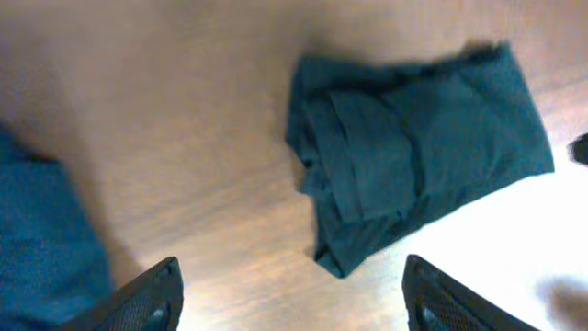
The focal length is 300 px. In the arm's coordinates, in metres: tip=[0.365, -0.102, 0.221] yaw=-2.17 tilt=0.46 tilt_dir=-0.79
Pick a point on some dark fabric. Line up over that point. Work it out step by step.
Dark fabric: at (415, 136)
Where the gripper would land: (274, 194)
Error right in the image ~ 0.150 m
Error up in the image ~ 0.065 m
Image right, in the arm's axes = (cos(yaw), sin(yaw)) = (cos(-2.17), sin(-2.17)) = (-0.564, -0.826)
Image up, in the arm's axes = (-sin(yaw), cos(yaw)) = (0.826, -0.564)
Move = error right * image right + error up * image up = 0.150 * (-0.564, -0.826) + 0.065 * (0.826, -0.564) = (-0.031, -0.161) m
Goal = tip + move = (0.365, -0.102) + (-0.031, -0.161) = (0.334, -0.263) m
Distance to move = sqrt((-0.031)**2 + (-0.161)**2) = 0.164 m
Lined up already (within 0.02 m)? 0.164 >= 0.02, so no
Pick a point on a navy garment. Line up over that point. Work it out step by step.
Navy garment: at (56, 281)
Where the gripper would land: (274, 194)
Error right in the image ~ -0.198 m
Error up in the image ~ -0.074 m
Image right, in the arm's axes = (cos(yaw), sin(yaw)) = (cos(-2.17), sin(-2.17)) = (-0.564, -0.826)
Image up, in the arm's axes = (-sin(yaw), cos(yaw)) = (0.826, -0.564)
Move = error right * image right + error up * image up = -0.198 * (-0.564, -0.826) + (-0.074) * (0.826, -0.564) = (0.051, 0.205) m
Goal = tip + move = (0.365, -0.102) + (0.051, 0.205) = (0.416, 0.103) m
Distance to move = sqrt(0.051**2 + 0.205**2) = 0.211 m
Lined up already (within 0.02 m)? 0.211 >= 0.02, so no
